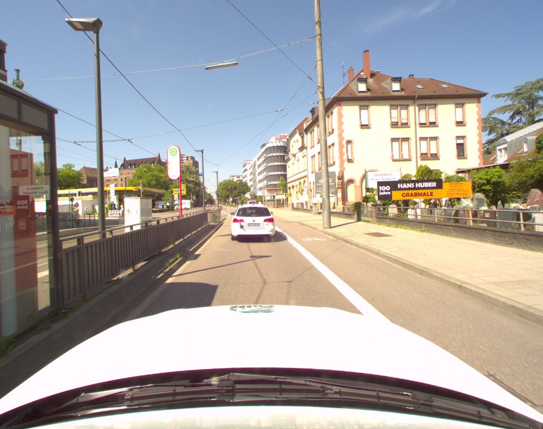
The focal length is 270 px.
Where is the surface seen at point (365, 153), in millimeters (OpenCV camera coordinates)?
(9451, -6165, 28576)

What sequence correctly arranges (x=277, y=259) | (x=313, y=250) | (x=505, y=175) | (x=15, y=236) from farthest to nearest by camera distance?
(x=505, y=175) → (x=313, y=250) → (x=277, y=259) → (x=15, y=236)

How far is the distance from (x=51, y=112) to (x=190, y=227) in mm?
8468

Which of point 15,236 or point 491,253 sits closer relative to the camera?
point 15,236

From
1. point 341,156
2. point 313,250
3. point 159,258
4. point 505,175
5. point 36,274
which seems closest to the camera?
point 36,274

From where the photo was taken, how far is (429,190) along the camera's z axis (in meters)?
15.6

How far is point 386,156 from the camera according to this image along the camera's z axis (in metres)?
28.9

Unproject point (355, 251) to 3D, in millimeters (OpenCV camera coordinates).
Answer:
(2412, 1043, 8305)

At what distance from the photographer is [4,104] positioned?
2.50 m

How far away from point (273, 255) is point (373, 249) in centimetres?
290

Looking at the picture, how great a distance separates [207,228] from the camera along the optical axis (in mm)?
13748

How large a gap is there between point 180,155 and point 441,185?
13.7m

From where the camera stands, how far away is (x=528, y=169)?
618 inches

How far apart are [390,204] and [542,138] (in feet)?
30.1

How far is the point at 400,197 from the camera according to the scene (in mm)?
15598

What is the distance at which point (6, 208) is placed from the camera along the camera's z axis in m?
2.59

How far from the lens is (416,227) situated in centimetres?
1135

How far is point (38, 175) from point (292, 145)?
48012mm

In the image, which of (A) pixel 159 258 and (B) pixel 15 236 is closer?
(B) pixel 15 236

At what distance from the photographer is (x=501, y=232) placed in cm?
770

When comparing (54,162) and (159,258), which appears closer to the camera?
(54,162)

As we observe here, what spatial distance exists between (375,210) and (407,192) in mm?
2090

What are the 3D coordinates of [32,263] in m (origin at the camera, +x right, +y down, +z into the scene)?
(-2.73, 0.56, 2.91)
